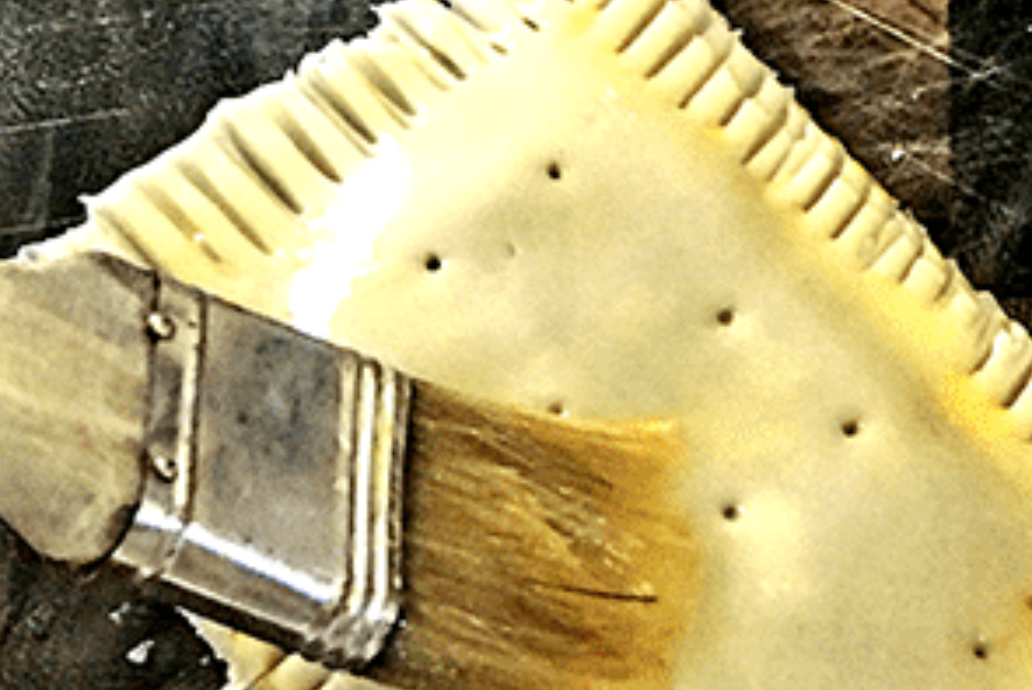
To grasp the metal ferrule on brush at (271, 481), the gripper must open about four centimetres.
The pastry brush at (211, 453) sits fifty-three centimetres from the camera.
